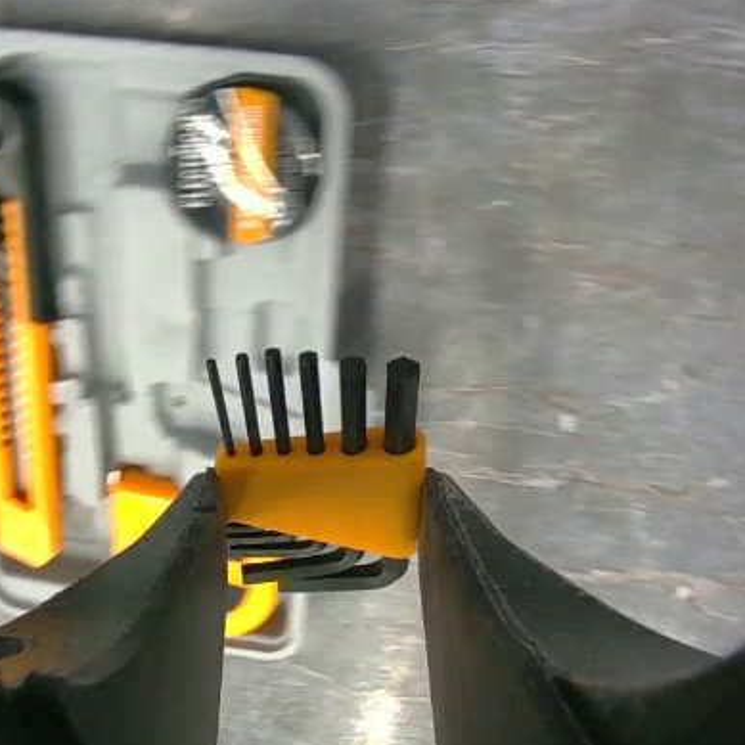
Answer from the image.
Is the tape measure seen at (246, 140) too wide for the fingers, given they open to 90 millimetres?
no
Picture the camera frozen in place: which way must the tape measure move to reach the horizontal centre of the image?
right
